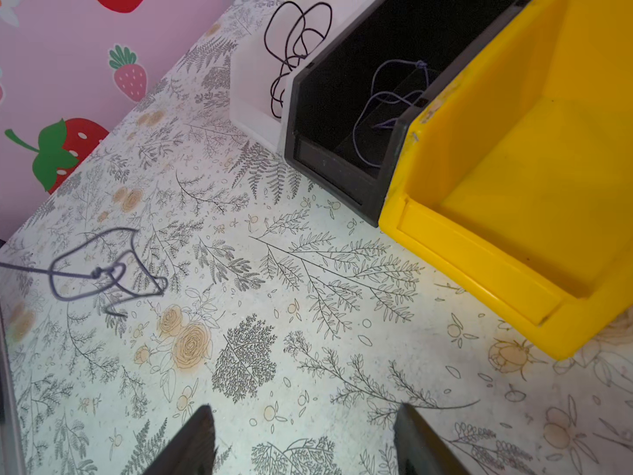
**To blur out the part of the black plastic bin at pixel (435, 31) for privacy, which half of the image can stay sharp, right or left?**
left

**If you stood beside the camera facing the same way as the lens, which side is the yellow plastic bin at pixel (558, 191) on, left or right?**
right

